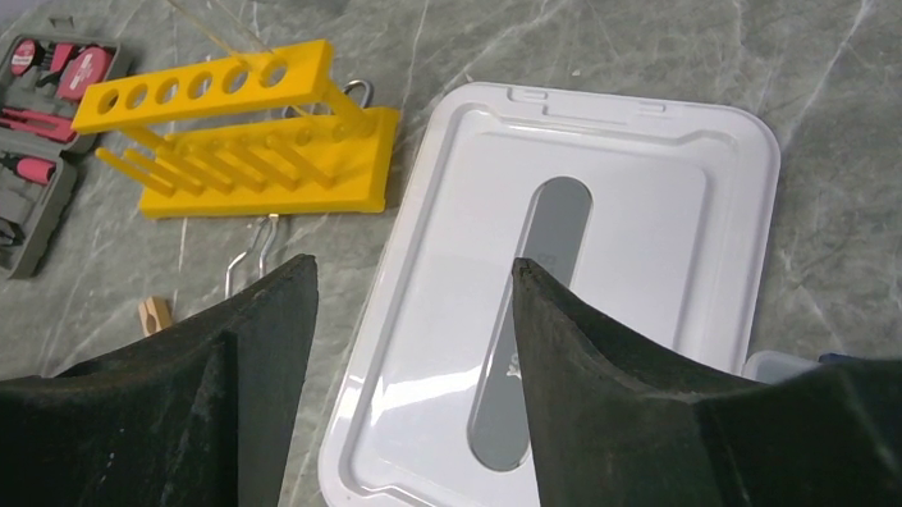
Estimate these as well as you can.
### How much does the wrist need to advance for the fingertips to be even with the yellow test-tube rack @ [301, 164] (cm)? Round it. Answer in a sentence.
The approach depth from the fingertips to the yellow test-tube rack @ [301, 164] is about 18 centimetres.

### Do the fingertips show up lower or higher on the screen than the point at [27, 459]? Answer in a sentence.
In the shot, the fingertips appear higher than the point at [27, 459].

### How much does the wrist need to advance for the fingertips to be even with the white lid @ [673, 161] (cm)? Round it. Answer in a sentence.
The approach depth from the fingertips to the white lid @ [673, 161] is about 14 centimetres.

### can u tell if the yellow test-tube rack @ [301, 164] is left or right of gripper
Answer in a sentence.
With the gripper as reference, the yellow test-tube rack @ [301, 164] sits to the left.

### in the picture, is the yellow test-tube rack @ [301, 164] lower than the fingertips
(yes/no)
No.

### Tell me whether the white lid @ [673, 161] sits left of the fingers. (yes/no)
no

